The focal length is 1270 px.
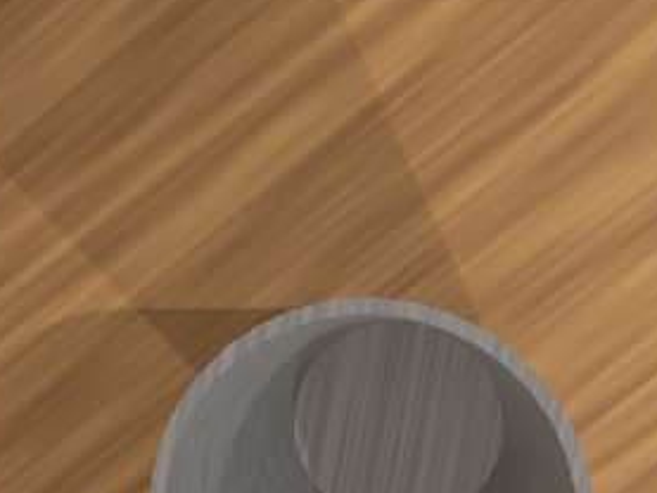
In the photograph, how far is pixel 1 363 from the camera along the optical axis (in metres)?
0.323

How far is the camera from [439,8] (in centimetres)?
30.3

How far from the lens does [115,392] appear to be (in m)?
0.320

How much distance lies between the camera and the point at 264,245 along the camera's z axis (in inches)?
12.31

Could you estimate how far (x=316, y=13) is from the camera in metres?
0.307

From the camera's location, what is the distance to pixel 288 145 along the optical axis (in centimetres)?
31.0

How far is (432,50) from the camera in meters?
0.304
